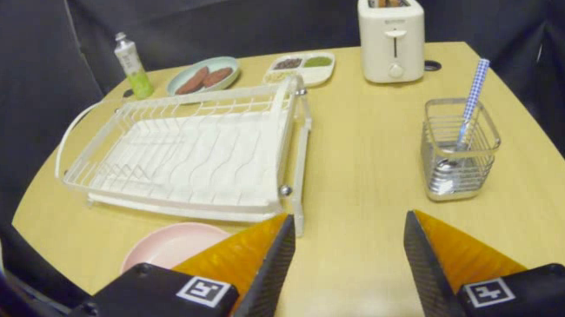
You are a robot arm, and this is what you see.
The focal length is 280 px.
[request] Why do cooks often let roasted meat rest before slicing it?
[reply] Resting helps the meat hold on to its juices when it is cut.
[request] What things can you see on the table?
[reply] There is a white dish rack, a pink plate, a bottle, a pale blue plate with brown food on it, a divided dish, a toaster and a wire basket holding a utensil with a patterned handle.
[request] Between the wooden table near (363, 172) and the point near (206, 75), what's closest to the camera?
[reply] the wooden table
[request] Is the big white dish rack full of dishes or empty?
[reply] The white dish rack is empty.
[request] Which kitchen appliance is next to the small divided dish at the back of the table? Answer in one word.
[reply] Toaster
